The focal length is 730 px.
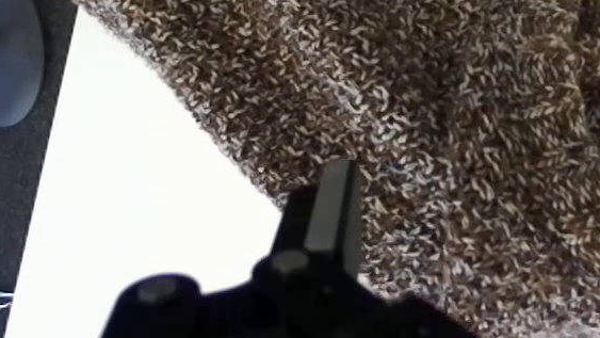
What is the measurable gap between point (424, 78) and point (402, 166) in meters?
0.033

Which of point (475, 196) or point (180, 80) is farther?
point (180, 80)

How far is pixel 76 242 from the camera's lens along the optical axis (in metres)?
0.565

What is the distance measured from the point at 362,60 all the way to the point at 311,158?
44 mm

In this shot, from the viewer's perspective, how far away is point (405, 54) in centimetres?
25.6

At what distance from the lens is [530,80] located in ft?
0.758

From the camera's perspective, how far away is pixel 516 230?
231mm

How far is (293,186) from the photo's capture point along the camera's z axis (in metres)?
0.271

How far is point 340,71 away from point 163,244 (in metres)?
0.282

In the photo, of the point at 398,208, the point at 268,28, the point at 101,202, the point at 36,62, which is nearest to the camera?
the point at 398,208

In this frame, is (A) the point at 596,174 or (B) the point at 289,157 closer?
(A) the point at 596,174

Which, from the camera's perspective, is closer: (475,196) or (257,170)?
(475,196)

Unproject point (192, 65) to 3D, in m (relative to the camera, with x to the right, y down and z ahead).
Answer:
(-0.040, -0.040, 0.285)

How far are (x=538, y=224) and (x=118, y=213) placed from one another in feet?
1.170

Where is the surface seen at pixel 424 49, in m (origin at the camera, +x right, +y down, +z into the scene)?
(0.046, -0.044, 0.262)

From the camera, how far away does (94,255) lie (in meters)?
0.555

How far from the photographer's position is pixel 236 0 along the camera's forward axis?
0.931 ft

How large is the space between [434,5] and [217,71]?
86 mm

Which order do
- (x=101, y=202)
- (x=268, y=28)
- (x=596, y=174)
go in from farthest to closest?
1. (x=101, y=202)
2. (x=268, y=28)
3. (x=596, y=174)

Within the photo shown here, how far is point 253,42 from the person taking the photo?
0.925ft

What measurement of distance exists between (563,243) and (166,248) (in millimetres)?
320

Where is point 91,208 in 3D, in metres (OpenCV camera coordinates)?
(-0.143, 0.026, 0.545)

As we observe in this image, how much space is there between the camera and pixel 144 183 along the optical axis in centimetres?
50.0
